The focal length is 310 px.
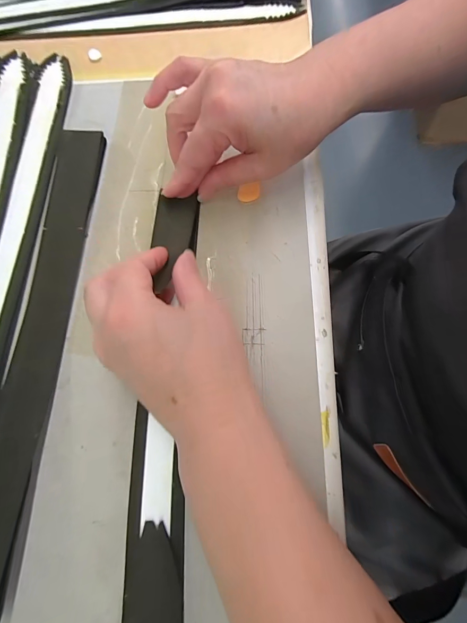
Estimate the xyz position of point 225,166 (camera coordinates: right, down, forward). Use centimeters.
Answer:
(-0.4, -11.1, 23.5)

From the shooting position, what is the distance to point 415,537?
29.8 cm

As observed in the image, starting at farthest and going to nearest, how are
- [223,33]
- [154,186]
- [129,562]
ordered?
[223,33] → [154,186] → [129,562]

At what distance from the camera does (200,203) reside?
0.264 metres

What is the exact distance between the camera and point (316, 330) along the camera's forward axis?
0.221 metres

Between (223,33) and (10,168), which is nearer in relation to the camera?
(10,168)

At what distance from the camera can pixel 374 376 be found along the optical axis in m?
0.318

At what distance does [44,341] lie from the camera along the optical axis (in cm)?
23.8

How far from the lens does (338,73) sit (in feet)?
0.635

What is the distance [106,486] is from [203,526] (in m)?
0.086

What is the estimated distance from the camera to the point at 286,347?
0.220 m

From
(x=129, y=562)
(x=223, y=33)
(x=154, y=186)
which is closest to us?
(x=129, y=562)

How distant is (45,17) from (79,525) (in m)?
0.519

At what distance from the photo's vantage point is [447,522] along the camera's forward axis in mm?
279

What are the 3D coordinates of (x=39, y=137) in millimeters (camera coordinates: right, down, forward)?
(-184, -167, 303)

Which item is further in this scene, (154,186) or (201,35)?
(201,35)

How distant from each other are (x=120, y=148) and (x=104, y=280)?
0.172 m

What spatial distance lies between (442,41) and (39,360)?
0.360m

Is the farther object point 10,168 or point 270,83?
point 10,168

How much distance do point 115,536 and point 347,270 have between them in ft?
1.189

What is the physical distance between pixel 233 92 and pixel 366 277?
26.5 cm

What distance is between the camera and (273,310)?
0.757ft

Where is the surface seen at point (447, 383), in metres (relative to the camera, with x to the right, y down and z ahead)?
(0.172, 0.057, 0.237)
